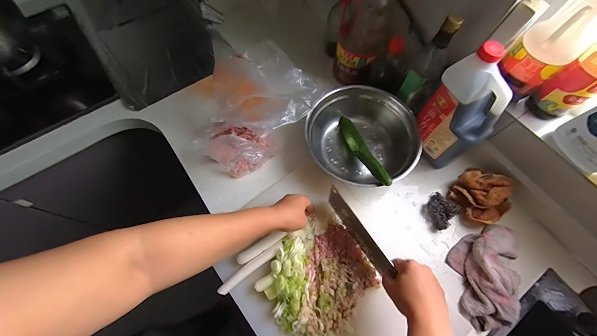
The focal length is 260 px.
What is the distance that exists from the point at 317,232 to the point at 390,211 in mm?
178

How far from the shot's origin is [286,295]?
0.481m

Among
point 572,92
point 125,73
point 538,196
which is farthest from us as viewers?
point 125,73

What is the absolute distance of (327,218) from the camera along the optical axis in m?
0.553

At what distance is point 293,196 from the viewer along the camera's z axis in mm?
489

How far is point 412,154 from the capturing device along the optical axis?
56.1cm

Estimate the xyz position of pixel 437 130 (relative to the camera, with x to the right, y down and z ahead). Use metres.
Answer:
(0.295, -0.080, 0.560)

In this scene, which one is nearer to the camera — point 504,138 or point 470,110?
point 470,110

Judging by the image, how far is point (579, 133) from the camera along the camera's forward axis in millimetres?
467

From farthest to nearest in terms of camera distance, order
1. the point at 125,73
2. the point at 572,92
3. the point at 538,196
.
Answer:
1. the point at 125,73
2. the point at 538,196
3. the point at 572,92

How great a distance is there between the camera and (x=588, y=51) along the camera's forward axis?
0.448 metres

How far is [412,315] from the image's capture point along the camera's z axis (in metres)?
0.352

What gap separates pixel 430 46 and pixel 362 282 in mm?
482

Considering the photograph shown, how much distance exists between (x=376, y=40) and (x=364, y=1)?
8.7 centimetres

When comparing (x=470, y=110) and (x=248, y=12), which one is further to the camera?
(x=248, y=12)

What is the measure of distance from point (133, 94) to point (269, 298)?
66.1cm

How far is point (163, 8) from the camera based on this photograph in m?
0.907

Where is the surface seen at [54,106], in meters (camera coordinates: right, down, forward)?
(-0.780, -0.196, 0.841)

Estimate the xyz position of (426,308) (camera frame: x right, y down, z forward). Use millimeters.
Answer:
(171, 187, 351)

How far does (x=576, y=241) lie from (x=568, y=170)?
5.93 inches

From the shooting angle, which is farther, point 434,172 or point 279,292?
point 434,172

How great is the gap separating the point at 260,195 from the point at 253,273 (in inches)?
6.55

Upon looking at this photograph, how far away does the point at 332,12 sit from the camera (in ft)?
2.231
